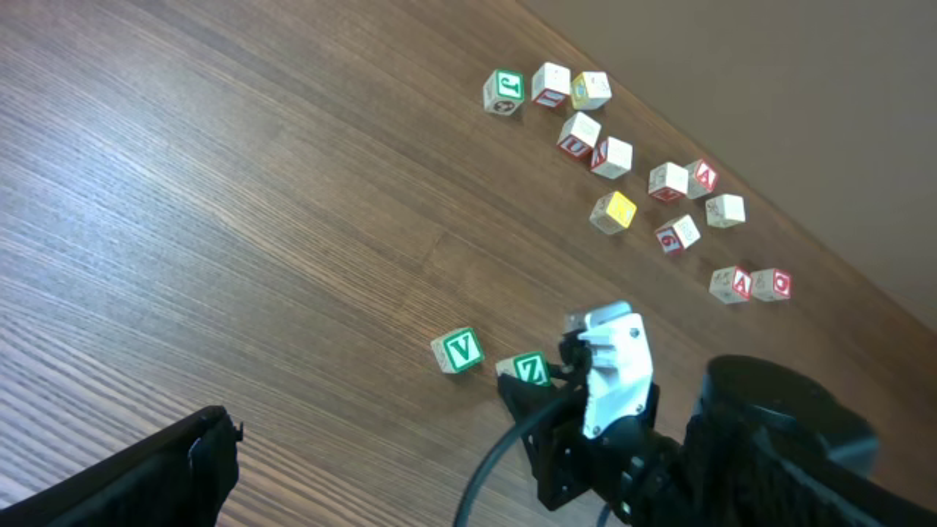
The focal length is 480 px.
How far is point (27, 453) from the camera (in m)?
0.30
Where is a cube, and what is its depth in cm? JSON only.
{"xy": [457, 349], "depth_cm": 39.2}
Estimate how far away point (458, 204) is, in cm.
45.3
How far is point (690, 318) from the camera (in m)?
0.53
